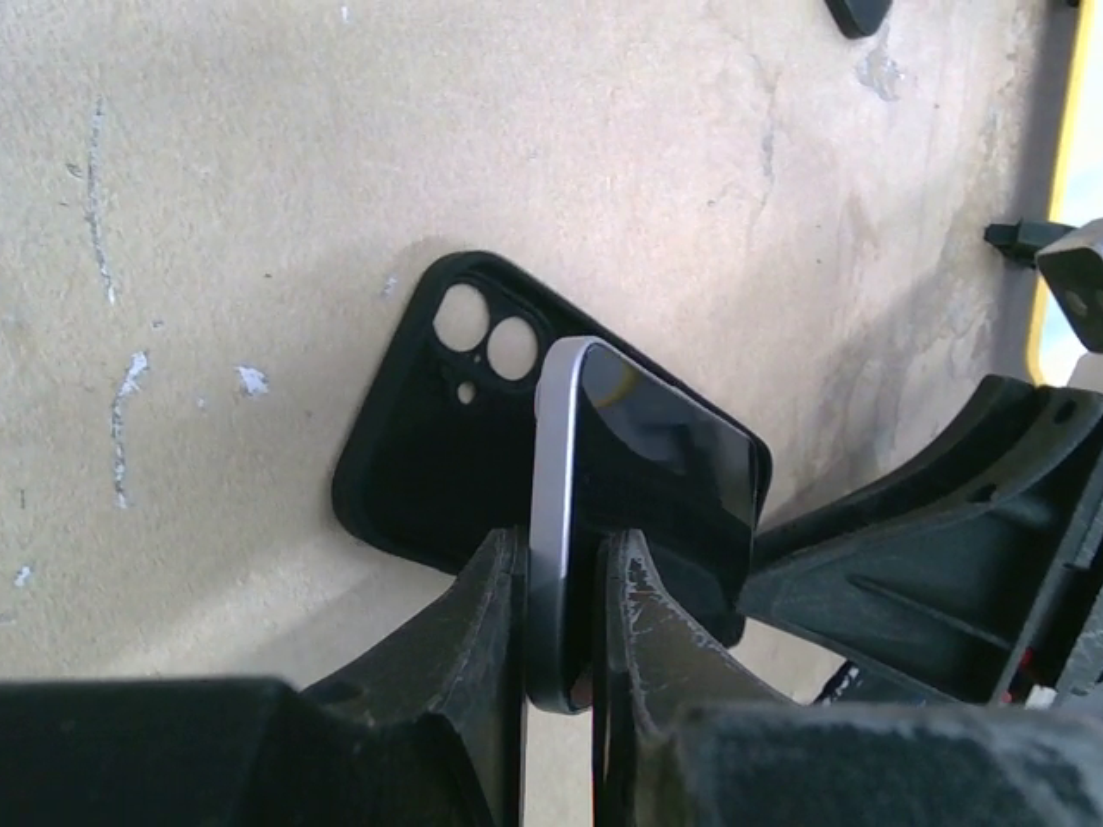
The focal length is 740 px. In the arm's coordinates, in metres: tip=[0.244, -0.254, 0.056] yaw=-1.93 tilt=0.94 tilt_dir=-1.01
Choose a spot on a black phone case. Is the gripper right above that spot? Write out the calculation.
Black phone case: at (433, 472)
Spot straight below the gripper: (446, 497)
Error right in the picture ≈ -0.003 m
Error up in the picture ≈ 0.006 m
Picture right, in the arm's axes = (cos(yaw), sin(yaw)) = (cos(-1.93), sin(-1.93)) = (-0.352, -0.936)
Picture up, in the arm's axes = (-sin(yaw), cos(yaw)) = (0.936, -0.352)
Move = error right × picture right + error up × picture up = -0.003 × (-0.352, -0.936) + 0.006 × (0.936, -0.352) = (0.007, 0.001) m
Target = tip + move = (0.244, -0.254) + (0.007, 0.001) = (0.251, -0.253) m
Distance to move = √(0.007² + 0.001²) = 0.007 m
Lined up (within 0.02 m)? 0.007 < 0.02, so yes
